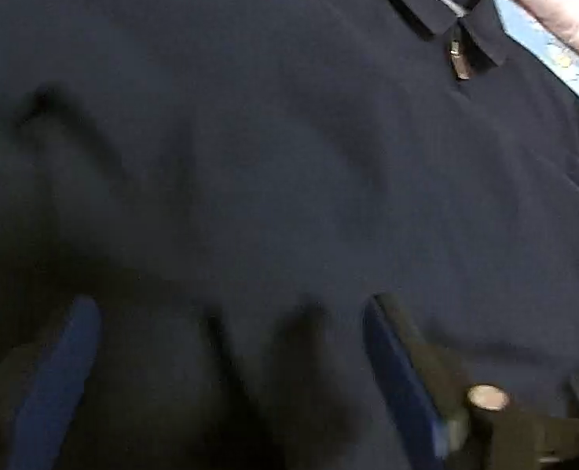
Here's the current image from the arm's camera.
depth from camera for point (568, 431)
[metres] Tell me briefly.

That's 0.075 meters.

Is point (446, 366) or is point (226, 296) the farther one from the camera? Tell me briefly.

point (226, 296)

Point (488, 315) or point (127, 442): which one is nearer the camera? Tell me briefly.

Point (127, 442) is closer to the camera.

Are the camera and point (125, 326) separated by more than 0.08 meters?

yep

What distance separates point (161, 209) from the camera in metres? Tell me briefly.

It's about 0.158 meters away.

